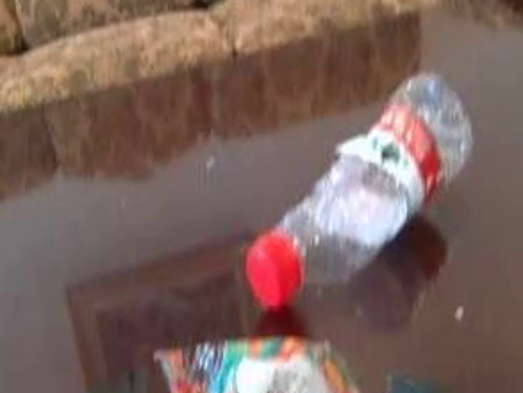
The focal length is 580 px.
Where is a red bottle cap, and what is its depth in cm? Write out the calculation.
Location: (273, 267)
Edge pixels: (247, 270), (302, 270)
Apparent span = 302 − 247 = 55 px
Real span ≈ 3.3 cm
Distance = focal length × real span / apparent span = 580 × 3.3 / 55 = 34.8 cm
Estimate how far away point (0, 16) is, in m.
1.65
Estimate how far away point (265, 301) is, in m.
0.34
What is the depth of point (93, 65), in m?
1.23
